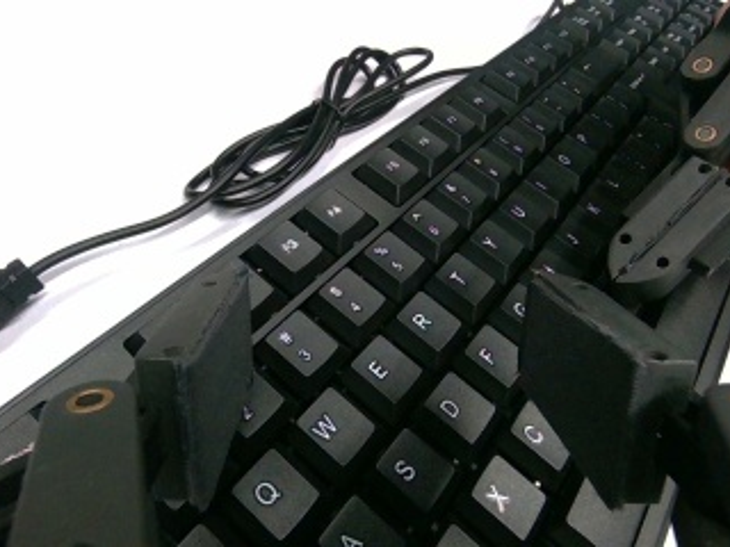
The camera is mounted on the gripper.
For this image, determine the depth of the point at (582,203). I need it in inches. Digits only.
6.8
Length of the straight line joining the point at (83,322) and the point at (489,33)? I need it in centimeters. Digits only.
24.4
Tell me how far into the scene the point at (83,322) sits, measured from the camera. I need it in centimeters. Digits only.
13.3
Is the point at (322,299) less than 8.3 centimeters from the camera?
No
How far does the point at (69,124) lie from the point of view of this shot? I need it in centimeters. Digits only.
17.5
